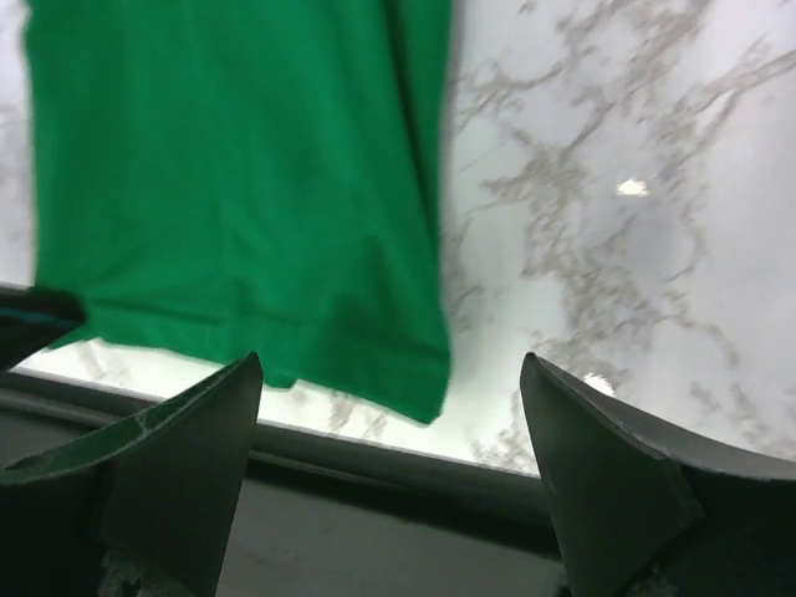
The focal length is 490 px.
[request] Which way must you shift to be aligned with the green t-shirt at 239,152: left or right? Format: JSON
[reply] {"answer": "left"}
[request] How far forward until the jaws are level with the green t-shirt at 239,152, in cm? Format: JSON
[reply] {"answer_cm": 8.4}
